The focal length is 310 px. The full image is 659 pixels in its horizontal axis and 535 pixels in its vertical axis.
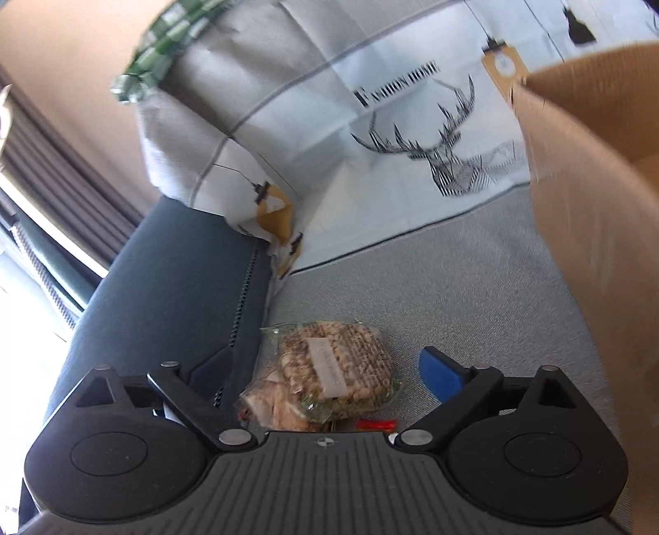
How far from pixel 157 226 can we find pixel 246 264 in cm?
12.6

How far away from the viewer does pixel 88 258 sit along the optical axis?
528 mm

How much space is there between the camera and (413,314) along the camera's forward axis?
9.61 inches

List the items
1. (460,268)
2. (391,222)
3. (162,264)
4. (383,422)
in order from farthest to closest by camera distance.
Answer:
(391,222) > (162,264) > (460,268) > (383,422)

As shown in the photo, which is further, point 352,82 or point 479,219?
point 352,82

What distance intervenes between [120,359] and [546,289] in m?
0.343

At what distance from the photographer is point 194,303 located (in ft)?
0.961

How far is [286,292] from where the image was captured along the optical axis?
358 millimetres

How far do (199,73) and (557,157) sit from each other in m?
0.462

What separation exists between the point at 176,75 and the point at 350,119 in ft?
0.928

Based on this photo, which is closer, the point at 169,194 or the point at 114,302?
the point at 114,302

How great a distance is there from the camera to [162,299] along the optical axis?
26.9cm

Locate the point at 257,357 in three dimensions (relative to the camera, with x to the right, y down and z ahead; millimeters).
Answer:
(-76, 90, 328)

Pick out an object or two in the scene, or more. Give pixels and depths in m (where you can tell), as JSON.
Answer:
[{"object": "nut mix bag", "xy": [338, 366], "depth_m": 0.198}, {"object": "cracker bag", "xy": [272, 405], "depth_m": 0.213}, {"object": "cardboard box", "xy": [597, 205]}]

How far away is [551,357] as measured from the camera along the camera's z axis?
0.156m

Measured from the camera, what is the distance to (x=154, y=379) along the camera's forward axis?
7.8 cm

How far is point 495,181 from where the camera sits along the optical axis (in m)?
0.271

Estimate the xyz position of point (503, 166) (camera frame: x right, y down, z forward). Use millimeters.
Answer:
(189, -118, 275)
